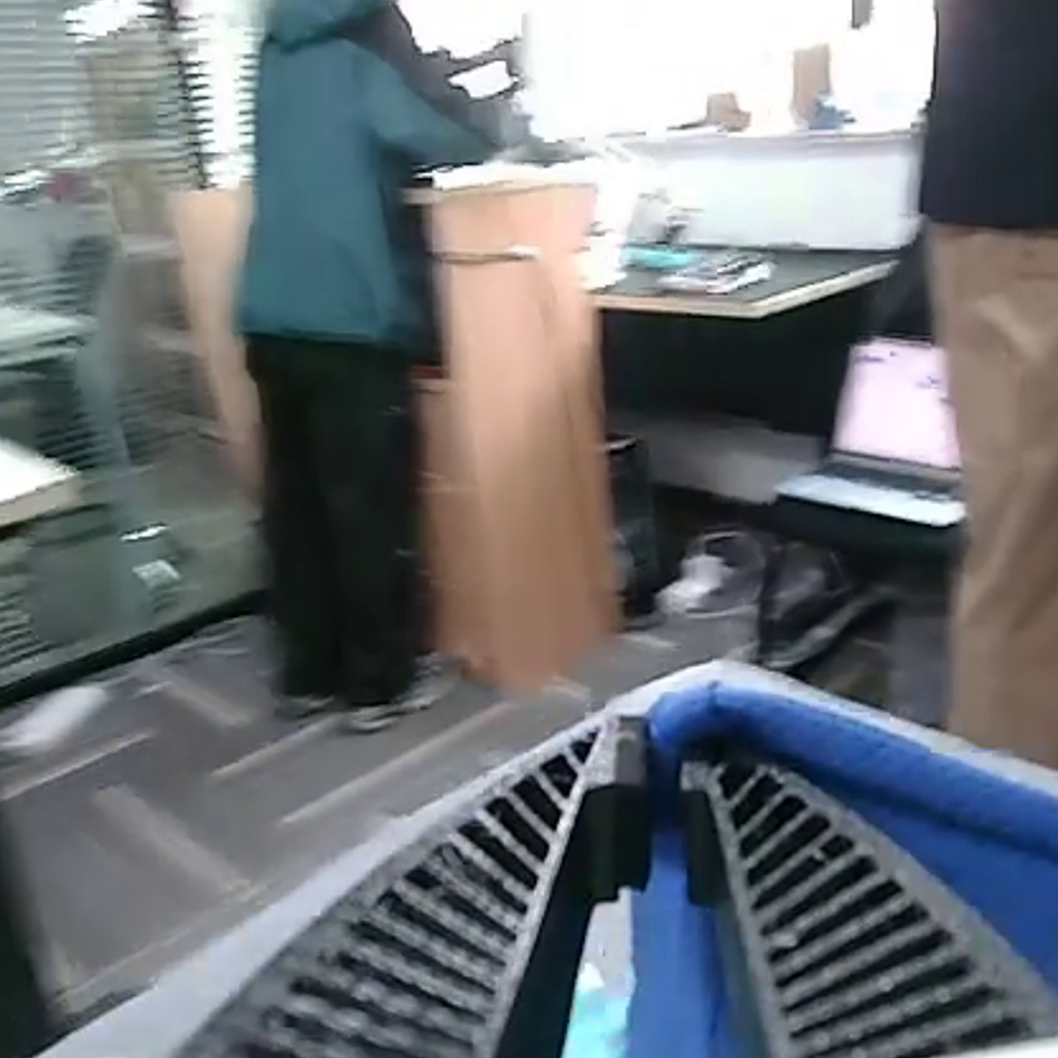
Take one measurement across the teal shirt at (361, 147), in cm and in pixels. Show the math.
True span ~ 35.1 cm
Edge pixels: (254, 136), (479, 161)
Apparent span = sqrt((479 - 254)**2 + (161 - 136)**2) = 226 px
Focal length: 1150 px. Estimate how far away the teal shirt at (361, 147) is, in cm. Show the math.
Distance = focal length * true span / apparent span = 1150 * 35.1 / 226 = 178.6 cm
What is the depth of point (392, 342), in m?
1.899
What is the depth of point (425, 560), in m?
2.210
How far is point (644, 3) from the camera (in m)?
2.576
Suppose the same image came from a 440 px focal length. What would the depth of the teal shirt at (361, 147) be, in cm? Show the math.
Distance = focal length * true span / apparent span = 440 * 35.1 / 226 = 68.3 cm
